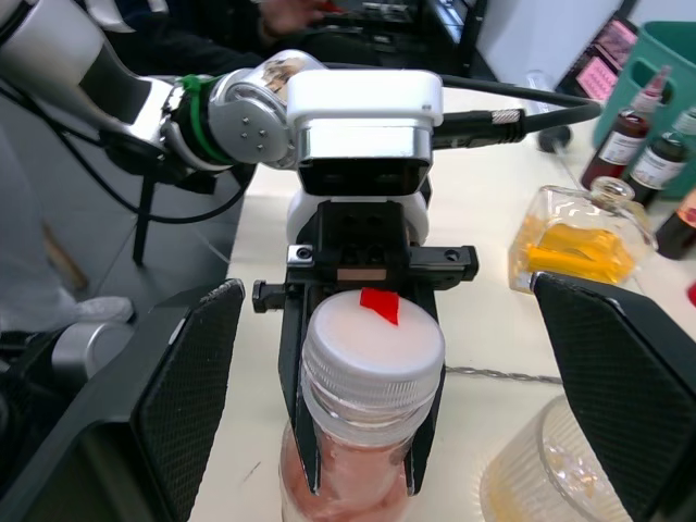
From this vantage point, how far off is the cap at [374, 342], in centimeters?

10.5 cm

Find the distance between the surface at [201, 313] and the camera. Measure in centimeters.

7.7 cm

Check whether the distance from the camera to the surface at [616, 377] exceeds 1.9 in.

Yes

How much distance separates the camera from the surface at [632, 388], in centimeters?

6.8 cm

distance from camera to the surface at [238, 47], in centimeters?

97.0 cm

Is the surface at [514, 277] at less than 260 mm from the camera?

No

